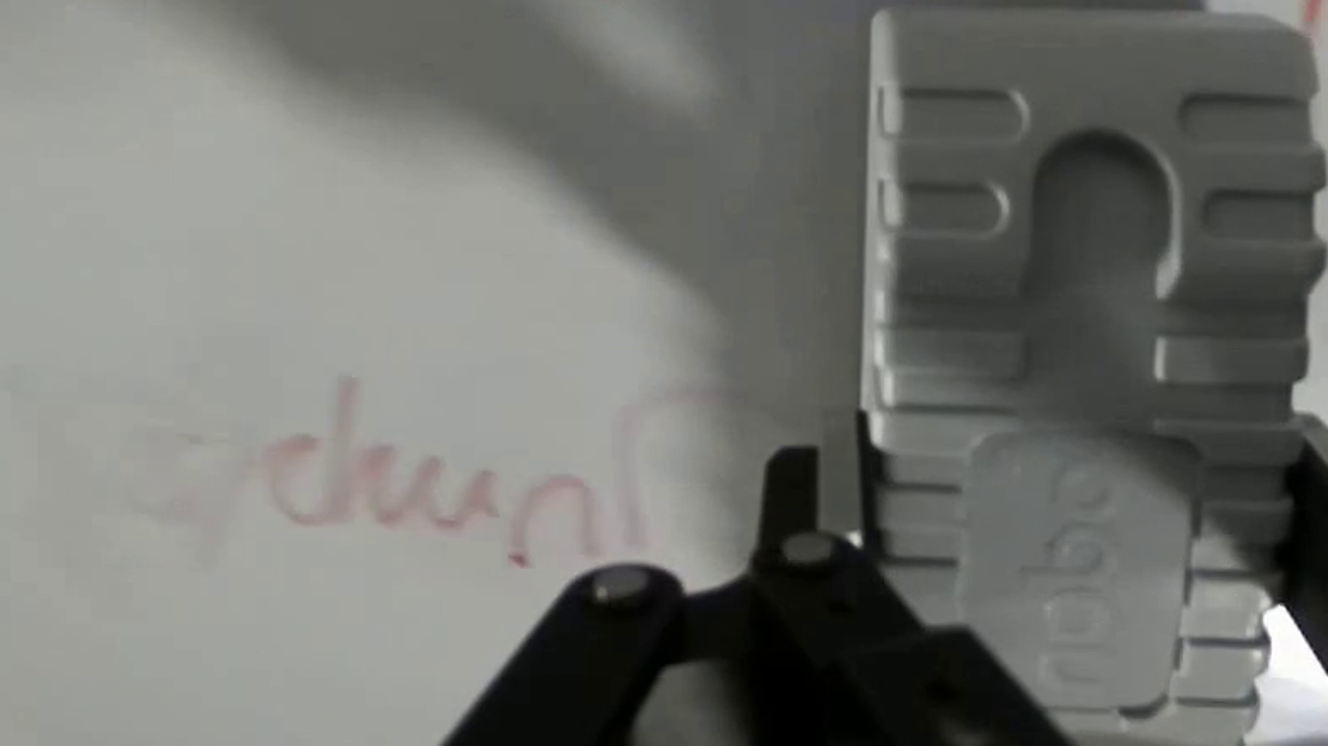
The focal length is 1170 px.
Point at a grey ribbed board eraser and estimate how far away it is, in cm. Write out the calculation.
Location: (1096, 253)
Opposite edges: (864, 371), (1294, 383)
Apparent span = sqrt((1294 - 864)**2 + (383 - 371)**2) = 430 px
Actual span ~ 5.4 cm
Distance from the camera = focal length * actual span / apparent span = 1170 * 5.4 / 430 = 14.7 cm
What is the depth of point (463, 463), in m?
0.21
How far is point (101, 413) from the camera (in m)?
0.21
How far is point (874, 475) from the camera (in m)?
0.15
